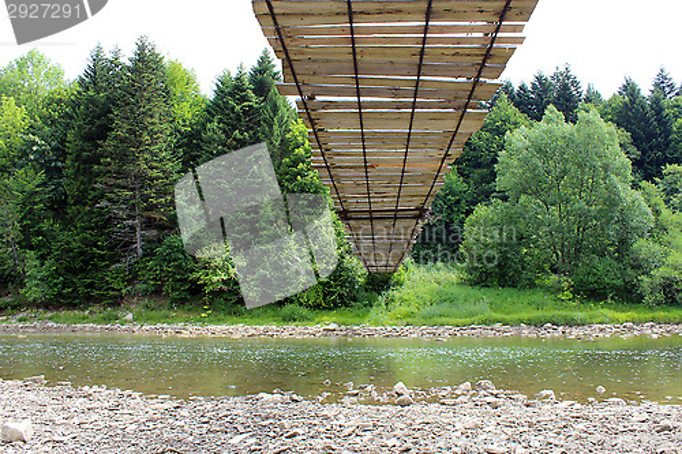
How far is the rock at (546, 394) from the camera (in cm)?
732.4
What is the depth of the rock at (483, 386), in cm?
801.6
